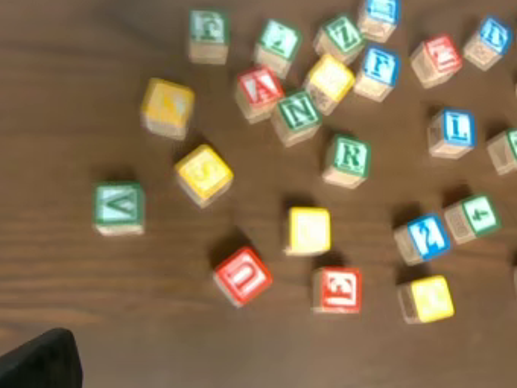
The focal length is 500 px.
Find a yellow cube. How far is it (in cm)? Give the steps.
Pixel: (204, 172)
Opposite edges: (184, 190), (222, 160)
Span in the image = √((222 − 184)² + (190 − 160)²) = 48 px
Actual span ≈ 3.6 cm
Depth = focal length × actual span ÷ span in the image = 500 × 3.6 ÷ 48 = 37.5 cm
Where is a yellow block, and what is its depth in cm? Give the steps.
Pixel: (429, 289)
Opposite edges: (427, 279), (437, 320)
Span in the image = √((437 − 427)² + (320 − 279)²) = 42 px
Actual span ≈ 3.2 cm
Depth = focal length × actual span ÷ span in the image = 500 × 3.2 ÷ 42 = 38.1 cm
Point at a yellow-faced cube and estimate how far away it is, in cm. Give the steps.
Pixel: (166, 105)
Opposite edges: (159, 134), (174, 83)
Span in the image = √((174 − 159)² + (134 − 83)²) = 53 px
Actual span ≈ 4.2 cm
Depth = focal length × actual span ÷ span in the image = 500 × 4.2 ÷ 53 = 39.6 cm
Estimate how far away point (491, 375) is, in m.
0.412
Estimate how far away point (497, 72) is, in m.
0.505
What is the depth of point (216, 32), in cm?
40.0
